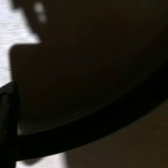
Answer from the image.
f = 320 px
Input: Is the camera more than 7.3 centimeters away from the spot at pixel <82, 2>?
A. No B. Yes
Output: B. Yes
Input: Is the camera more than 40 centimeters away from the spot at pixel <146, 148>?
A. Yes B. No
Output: B. No
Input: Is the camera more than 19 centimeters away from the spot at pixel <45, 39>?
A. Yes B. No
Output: B. No
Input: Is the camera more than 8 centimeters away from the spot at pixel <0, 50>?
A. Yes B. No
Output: A. Yes
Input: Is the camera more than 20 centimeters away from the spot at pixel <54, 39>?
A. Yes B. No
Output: B. No
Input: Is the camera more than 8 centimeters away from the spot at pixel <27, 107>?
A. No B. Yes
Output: B. Yes
